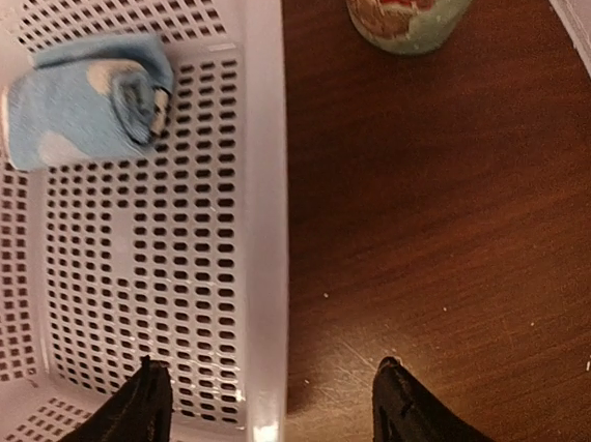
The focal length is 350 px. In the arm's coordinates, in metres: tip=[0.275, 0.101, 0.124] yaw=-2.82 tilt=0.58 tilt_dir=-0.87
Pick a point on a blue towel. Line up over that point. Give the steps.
Blue towel: pixel (91, 102)
Where the gripper would land: (281, 360)
Error right in the picture ≈ -0.114 m
Error up in the picture ≈ 0.118 m
Picture right, in the arm's axes = (cos(yaw), sin(yaw)) = (cos(-2.82), sin(-2.82)) = (-0.949, -0.316)
Picture up, in the arm's axes = (-sin(yaw), cos(yaw)) = (0.316, -0.949)
Move = error right · picture right + error up · picture up = -0.114 · (-0.949, -0.316) + 0.118 · (0.316, -0.949) = (0.145, -0.076) m
New position = tip + move = (0.275, 0.101) + (0.145, -0.076) = (0.420, 0.025) m
Distance to move = √(0.145² + (-0.076)²) = 0.164 m
Already lined up (within 0.02 m)? 0.164 ≥ 0.02, so no
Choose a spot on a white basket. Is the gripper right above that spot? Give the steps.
White basket: pixel (74, 271)
Where the gripper would land: (281, 360)
Error right in the picture ≈ -0.189 m
Error up in the picture ≈ 0.012 m
Picture right, in the arm's axes = (cos(yaw), sin(yaw)) = (cos(-2.82), sin(-2.82)) = (-0.949, -0.316)
Picture up, in the arm's axes = (-sin(yaw), cos(yaw)) = (0.316, -0.949)
Move = error right · picture right + error up · picture up = -0.189 · (-0.949, -0.316) + 0.012 · (0.316, -0.949) = (0.183, 0.048) m
New position = tip + move = (0.275, 0.101) + (0.183, 0.048) = (0.458, 0.149) m
Distance to move = √(0.183² + 0.048²) = 0.189 m
Lined up (within 0.02 m)? 0.189 ≥ 0.02, so no
